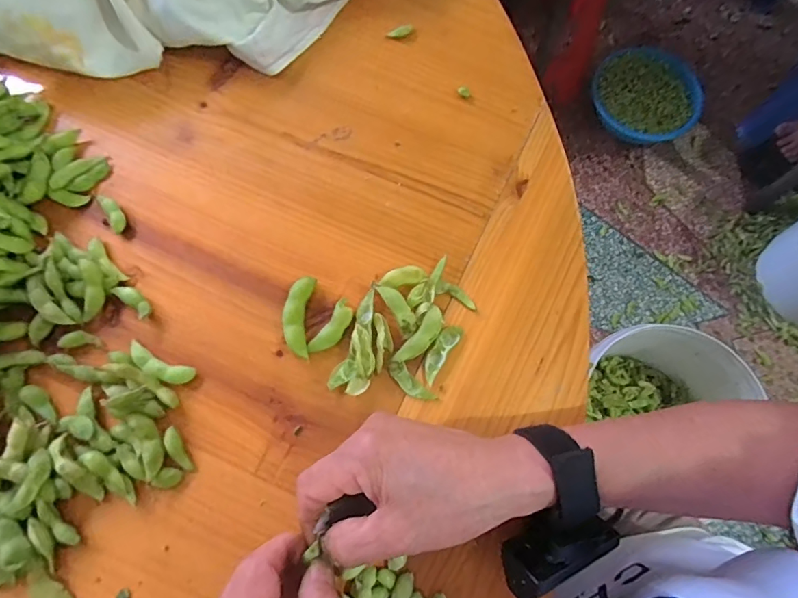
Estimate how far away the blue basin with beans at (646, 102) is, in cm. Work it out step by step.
Edges: (590, 95), (703, 95)
Physical size ≈ 29.3 cm
Size in the image = 703 - 590 = 113 px
Focal length ≈ 470 px
Depth = focal length × physical size / size in the image = 470 × 29.3 / 113 = 121.9 cm
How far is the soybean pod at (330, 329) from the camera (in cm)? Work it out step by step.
Edges: (346, 300), (308, 352)
Physical size ≈ 4.5 cm
Size in the image = √((346 - 308)² + (352 - 300)²) = 64 px
Depth = focal length × physical size / size in the image = 470 × 4.5 / 64 = 33.0 cm
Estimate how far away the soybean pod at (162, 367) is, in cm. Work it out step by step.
Edges: (129, 350), (193, 379)
Physical size ≈ 4.8 cm
Size in the image = √((193 - 129)² + (379 - 350)²) = 70 px
Depth = focal length × physical size / size in the image = 470 × 4.8 / 70 = 32.2 cm
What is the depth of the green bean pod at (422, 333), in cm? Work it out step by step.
Edges: (438, 307), (395, 361)
Physical size ≈ 4.9 cm
Size in the image = √((438 - 395)² + (361 - 307)²) = 69 px
Depth = focal length × physical size / size in the image = 470 × 4.9 / 69 = 33.4 cm
